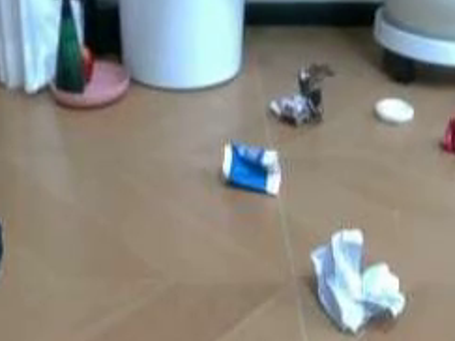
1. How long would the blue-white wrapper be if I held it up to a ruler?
11.6 cm
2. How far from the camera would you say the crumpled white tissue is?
92.4 cm
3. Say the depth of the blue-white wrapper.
121.9 cm
